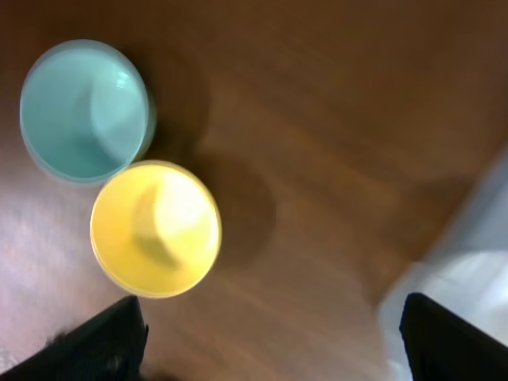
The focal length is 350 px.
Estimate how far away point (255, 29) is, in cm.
32.8
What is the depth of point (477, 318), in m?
0.330
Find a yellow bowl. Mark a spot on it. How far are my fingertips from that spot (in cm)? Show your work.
Where the fingertips would meet: at (273, 313), depth ≈ 9.5 cm
Yellow bowl: at (155, 220), depth ≈ 34.9 cm
Ahead = object depth − fingertip depth = 34.9 − 9.5 = 25.4 cm
Right of the fingertips ≈ -12.3 cm
Down from the fingertips ≈ -0.4 cm
Straight-line distance = √(ahead² + right² + down²) = √(25.4² + (-12.3)² + (-0.4)²) = 28.2 cm
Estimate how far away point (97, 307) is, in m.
0.366
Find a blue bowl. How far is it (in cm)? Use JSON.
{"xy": [87, 109], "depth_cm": 34.5}
